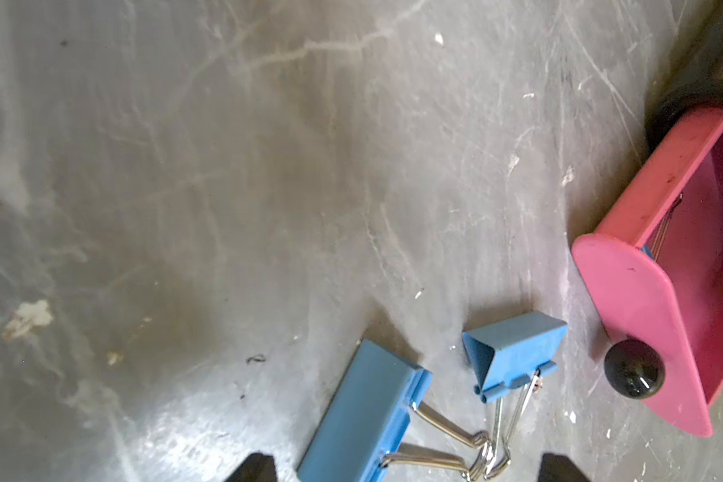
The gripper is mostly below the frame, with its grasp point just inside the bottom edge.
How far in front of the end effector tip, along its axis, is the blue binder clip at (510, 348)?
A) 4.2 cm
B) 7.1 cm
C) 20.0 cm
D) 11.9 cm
B
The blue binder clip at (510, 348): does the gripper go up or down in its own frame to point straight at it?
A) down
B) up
A
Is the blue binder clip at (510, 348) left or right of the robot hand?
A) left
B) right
B
